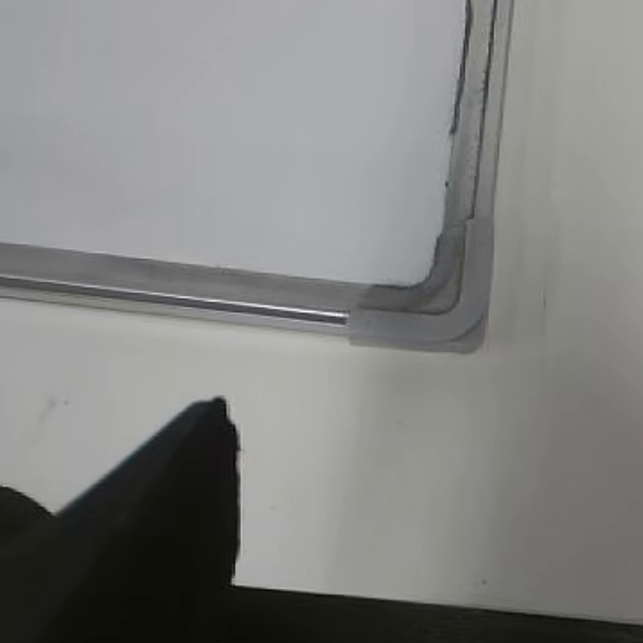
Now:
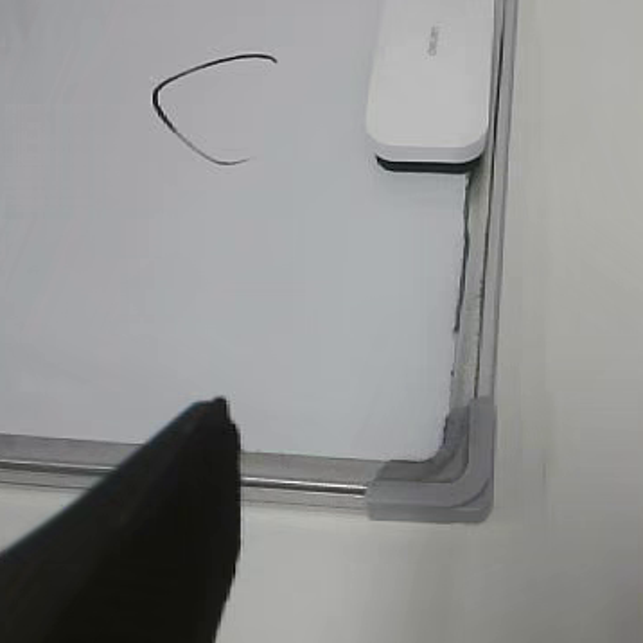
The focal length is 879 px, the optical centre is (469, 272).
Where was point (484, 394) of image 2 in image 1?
[482, 212]
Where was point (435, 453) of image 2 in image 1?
[425, 278]
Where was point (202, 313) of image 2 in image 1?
[150, 94]
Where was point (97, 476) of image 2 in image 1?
[40, 286]
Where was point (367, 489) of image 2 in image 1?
[348, 317]
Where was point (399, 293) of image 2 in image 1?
[387, 81]
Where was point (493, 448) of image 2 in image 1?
[490, 276]
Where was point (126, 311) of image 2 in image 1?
[59, 87]
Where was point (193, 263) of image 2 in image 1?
[136, 28]
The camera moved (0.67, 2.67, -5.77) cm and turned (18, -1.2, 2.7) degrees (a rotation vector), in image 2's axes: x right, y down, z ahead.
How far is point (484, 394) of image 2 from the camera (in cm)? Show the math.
Match in image 1: (482, 212)
Lens distortion: small
With the camera's turn undone = (482, 212) rotated by (-18, 1.2, -2.7) degrees = (505, 492)
Disparity in y = 492 - 394 = 98 px
Pixels from centre = 492 - 272 = 220 px
Depth = (focal length * move down - pixels from centre * move ahead) / disparity = (879 * 2.67 - 220 * (-5.77)) / 98 = (2346.93 - (-1269.4)) / 98 = 3616.33 / 98 = 36.9 cm
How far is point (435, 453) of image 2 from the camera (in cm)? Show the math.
Match in image 1: (425, 278)
Lens distortion: small
With the camera's turn undone = (425, 278) rotated by (-18, 1.2, -2.7) degrees = (449, 566)
Disparity in y = 566 - 453 = 113 px
Pixels from centre = 566 - 272 = 294 px
Depth = (focal length * move down - pixels from centre * move ahead) / disparity = (879 * 2.67 - 294 * (-5.77)) / 113 = (2346.93 - (-1696.38)) / 113 = 4043.31 / 113 = 35.8 cm
